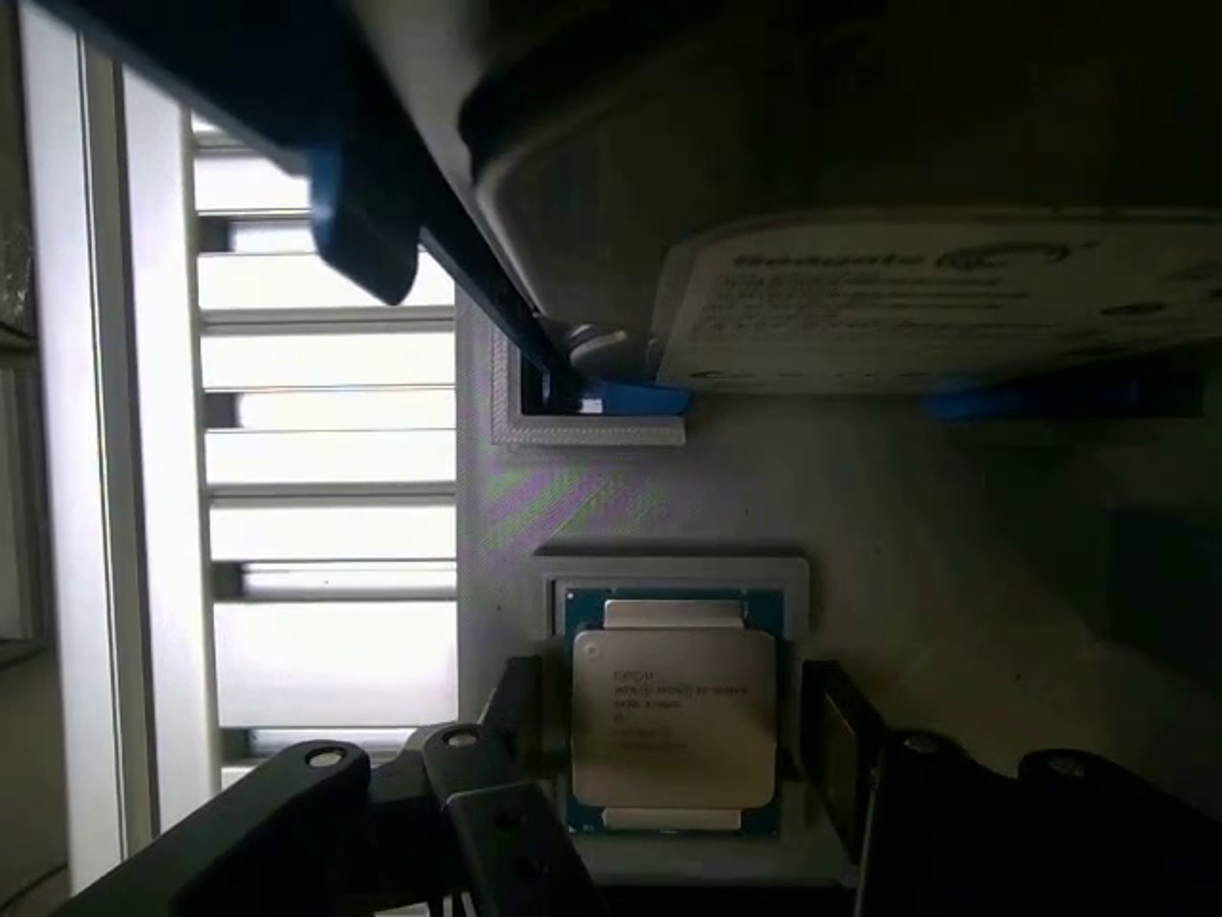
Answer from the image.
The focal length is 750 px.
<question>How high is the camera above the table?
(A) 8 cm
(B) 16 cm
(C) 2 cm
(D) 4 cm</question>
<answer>(B)</answer>
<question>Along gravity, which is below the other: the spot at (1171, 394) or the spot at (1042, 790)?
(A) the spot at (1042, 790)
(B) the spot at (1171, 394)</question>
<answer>(B)</answer>
